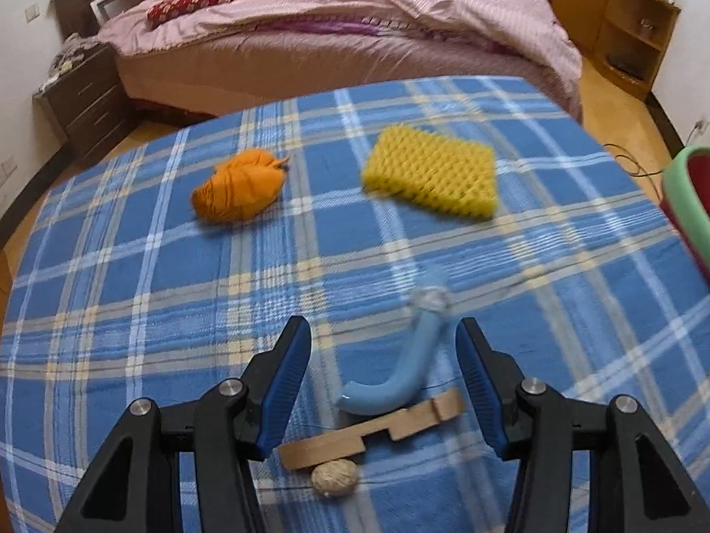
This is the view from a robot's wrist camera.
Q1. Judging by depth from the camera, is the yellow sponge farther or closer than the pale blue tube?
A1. farther

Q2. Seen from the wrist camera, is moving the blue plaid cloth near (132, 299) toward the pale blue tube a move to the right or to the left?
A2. right

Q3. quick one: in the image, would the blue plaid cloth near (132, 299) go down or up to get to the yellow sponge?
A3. up

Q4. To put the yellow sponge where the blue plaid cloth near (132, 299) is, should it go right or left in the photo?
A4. left

